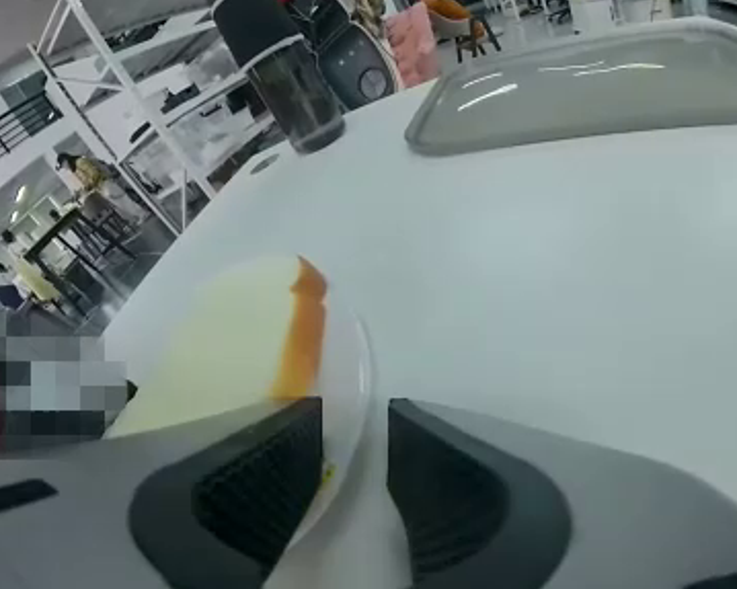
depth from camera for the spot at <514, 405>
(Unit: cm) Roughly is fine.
11
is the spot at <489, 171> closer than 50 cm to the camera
yes
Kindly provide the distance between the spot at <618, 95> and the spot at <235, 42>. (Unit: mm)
403
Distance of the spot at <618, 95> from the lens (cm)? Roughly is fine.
18
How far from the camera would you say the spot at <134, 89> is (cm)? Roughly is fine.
112
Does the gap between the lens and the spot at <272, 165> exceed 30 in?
no
